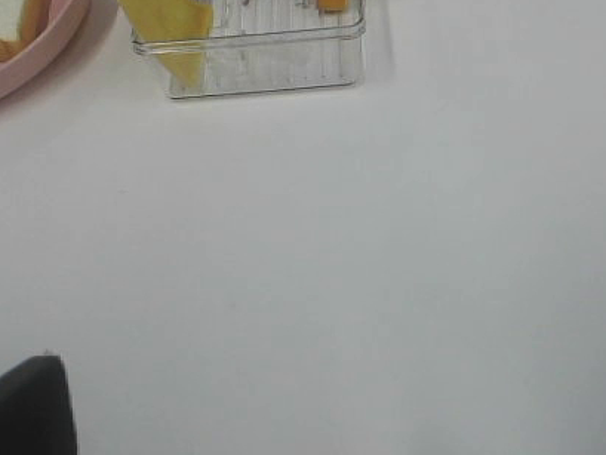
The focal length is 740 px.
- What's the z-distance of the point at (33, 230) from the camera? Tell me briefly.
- Roughly 40.8 cm from the viewpoint.
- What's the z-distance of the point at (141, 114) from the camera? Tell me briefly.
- Roughly 44.7 cm from the viewpoint.
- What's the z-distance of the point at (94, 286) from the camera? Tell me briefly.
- Roughly 38.4 cm from the viewpoint.
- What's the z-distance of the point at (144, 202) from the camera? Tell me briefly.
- Roughly 41.0 cm from the viewpoint.
